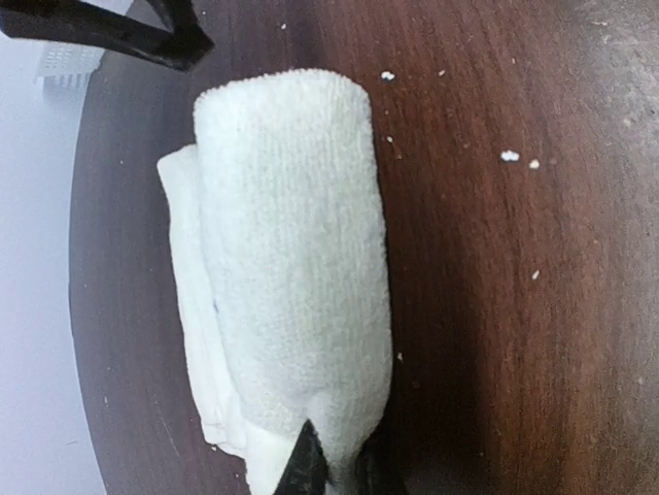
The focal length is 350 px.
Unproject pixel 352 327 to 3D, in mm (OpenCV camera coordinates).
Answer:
(3, 15, 74)

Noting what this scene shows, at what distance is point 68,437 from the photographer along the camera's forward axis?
366 millimetres

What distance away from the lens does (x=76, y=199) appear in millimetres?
404

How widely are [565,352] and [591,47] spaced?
0.270 ft

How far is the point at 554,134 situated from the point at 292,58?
4.35 inches

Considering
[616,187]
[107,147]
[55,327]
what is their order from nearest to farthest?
[616,187]
[107,147]
[55,327]

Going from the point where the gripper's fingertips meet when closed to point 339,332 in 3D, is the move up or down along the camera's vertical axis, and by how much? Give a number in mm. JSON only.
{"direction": "up", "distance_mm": 37}

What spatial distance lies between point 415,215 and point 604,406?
0.076 metres

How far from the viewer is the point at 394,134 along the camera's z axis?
10.3 centimetres

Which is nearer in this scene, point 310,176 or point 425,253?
point 310,176

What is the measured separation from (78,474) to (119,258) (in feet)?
1.351

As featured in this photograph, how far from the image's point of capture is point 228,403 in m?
0.121

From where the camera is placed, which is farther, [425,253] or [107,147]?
[107,147]

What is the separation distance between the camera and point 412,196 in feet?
0.327

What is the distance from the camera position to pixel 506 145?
8.3 centimetres

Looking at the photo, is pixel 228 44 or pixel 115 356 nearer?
pixel 228 44

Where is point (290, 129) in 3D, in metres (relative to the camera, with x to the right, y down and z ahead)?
(-0.010, -0.027, 0.070)

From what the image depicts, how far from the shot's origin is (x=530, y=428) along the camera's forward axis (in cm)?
7.5

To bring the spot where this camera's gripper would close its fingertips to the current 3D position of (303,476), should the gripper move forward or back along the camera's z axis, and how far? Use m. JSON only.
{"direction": "back", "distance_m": 0.029}

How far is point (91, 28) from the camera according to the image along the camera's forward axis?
0.073m

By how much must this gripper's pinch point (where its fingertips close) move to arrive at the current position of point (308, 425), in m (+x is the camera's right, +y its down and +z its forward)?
(-0.008, -0.013, -0.017)

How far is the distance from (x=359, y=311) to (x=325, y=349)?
0.036 feet

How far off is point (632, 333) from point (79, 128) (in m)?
0.697

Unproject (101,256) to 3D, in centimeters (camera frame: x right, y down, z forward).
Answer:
(-23.8, -0.2, 29.3)

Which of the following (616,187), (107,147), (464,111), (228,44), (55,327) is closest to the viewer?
(616,187)

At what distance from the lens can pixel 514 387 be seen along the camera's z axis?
79 millimetres

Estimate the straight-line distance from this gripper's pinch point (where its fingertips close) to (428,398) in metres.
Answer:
0.028
